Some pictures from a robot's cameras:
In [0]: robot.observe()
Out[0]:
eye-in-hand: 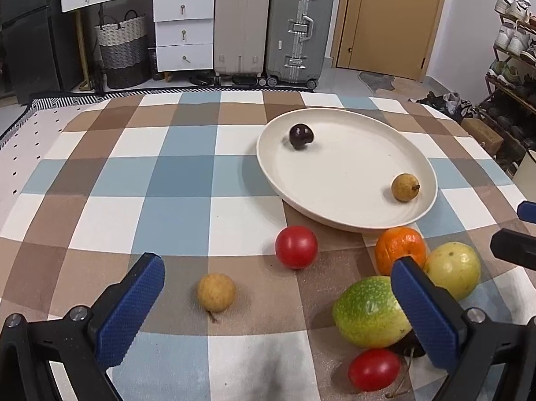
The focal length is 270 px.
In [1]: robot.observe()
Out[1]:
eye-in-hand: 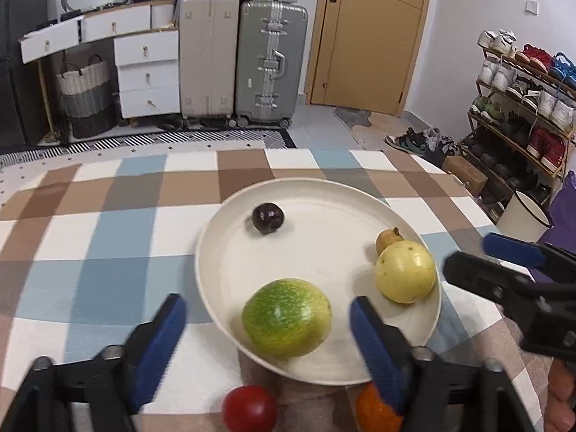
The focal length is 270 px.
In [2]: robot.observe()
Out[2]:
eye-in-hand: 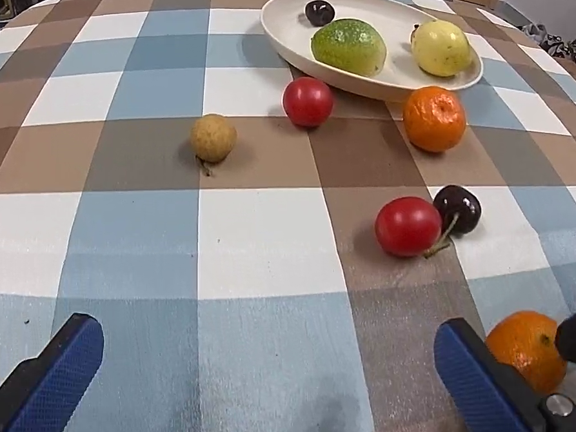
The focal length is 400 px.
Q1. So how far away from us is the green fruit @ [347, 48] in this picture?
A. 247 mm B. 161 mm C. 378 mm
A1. A

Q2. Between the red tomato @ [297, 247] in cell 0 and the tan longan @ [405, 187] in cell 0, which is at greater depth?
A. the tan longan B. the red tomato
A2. A

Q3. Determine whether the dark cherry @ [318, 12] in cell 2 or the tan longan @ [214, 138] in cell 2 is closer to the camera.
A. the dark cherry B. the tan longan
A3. B

